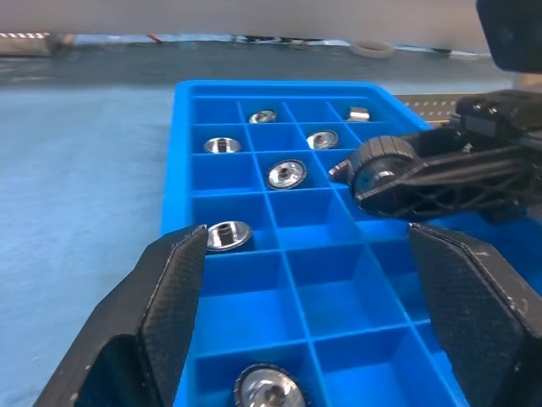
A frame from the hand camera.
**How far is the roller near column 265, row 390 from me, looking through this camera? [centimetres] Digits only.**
13.7

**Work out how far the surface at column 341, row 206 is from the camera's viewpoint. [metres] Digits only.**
0.233

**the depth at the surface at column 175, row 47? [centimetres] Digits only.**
66.6

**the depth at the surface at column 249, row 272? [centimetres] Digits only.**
19.3

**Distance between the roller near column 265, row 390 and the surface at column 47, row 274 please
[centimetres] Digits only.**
16.4

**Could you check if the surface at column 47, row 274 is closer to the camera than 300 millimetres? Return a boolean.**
True

